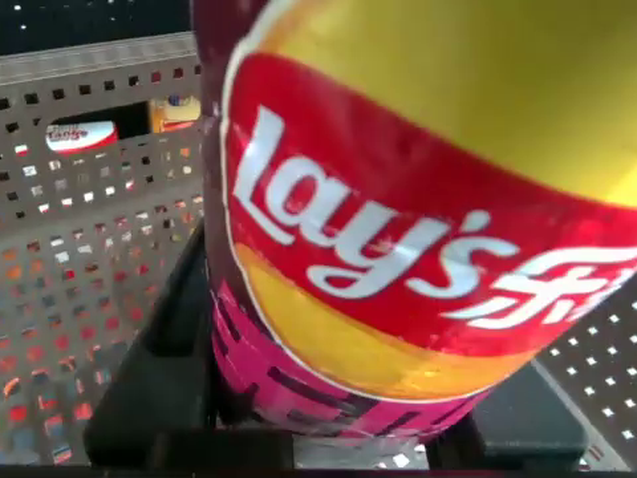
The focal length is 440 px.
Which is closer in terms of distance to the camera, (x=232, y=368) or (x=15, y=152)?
(x=232, y=368)

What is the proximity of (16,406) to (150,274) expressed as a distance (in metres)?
0.082

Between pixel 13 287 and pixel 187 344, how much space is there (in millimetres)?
166

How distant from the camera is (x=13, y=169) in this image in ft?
0.610

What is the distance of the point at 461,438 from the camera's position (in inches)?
3.12

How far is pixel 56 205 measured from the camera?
0.679ft

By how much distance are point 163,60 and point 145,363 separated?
0.165 m

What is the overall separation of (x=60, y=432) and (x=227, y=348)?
15.3cm

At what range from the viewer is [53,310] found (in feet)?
0.648

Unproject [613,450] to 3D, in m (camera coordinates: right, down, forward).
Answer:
(0.139, 0.100, 0.222)

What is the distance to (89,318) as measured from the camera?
0.201 metres

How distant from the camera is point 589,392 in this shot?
0.746 feet

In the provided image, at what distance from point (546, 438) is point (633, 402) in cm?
17.6

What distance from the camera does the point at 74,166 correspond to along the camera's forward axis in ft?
0.663

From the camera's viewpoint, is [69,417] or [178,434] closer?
[178,434]

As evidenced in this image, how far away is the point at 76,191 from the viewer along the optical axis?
0.209 metres

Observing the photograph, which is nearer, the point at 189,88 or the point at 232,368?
the point at 232,368

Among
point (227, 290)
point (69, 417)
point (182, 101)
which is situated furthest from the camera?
point (182, 101)

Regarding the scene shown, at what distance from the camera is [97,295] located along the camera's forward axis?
20.8 cm

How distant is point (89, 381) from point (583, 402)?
23.7 centimetres

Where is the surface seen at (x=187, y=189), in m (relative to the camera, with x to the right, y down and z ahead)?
(-0.076, -0.028, 0.244)

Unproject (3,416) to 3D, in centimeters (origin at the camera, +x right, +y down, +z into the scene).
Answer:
(-13.2, 7.4, 17.1)

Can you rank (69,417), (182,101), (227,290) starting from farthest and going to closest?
(182,101)
(69,417)
(227,290)
